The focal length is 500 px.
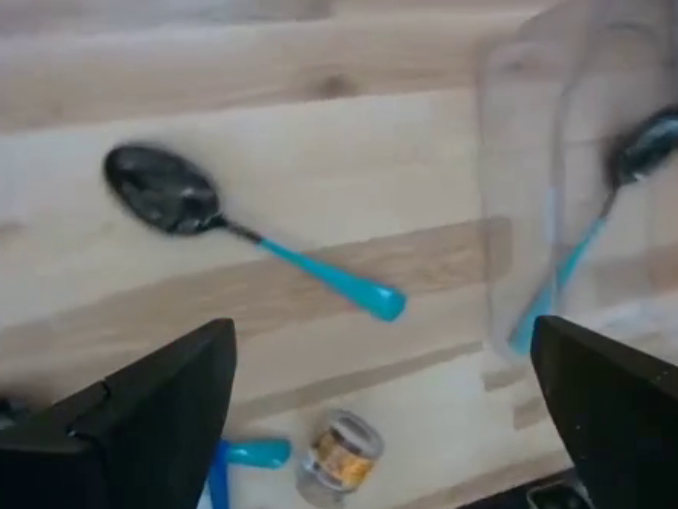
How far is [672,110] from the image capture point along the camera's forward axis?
33.3 cm

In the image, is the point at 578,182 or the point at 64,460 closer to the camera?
the point at 64,460

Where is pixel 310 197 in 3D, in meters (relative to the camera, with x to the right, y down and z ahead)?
(-0.018, -0.035, 0.300)

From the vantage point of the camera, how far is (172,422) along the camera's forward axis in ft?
0.248

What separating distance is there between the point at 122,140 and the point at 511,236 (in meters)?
0.257

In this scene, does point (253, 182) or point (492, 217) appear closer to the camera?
point (253, 182)

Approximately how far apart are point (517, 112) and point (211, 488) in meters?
0.312

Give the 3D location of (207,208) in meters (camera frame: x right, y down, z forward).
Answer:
(-0.073, -0.026, 0.276)

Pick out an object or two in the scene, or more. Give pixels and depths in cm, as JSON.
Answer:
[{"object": "teal handle", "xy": [343, 281], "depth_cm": 31.1}, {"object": "small jar", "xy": [343, 453], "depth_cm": 30.9}]

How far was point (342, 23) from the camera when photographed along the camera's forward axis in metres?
0.282

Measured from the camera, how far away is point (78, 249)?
269 millimetres

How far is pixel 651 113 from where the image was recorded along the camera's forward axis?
36.1 cm

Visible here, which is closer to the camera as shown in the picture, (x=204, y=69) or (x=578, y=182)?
(x=204, y=69)

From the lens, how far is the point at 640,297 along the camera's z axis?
1.314ft

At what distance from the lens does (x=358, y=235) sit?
1.034ft

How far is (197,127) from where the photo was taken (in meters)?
0.272

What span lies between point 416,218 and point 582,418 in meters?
0.242
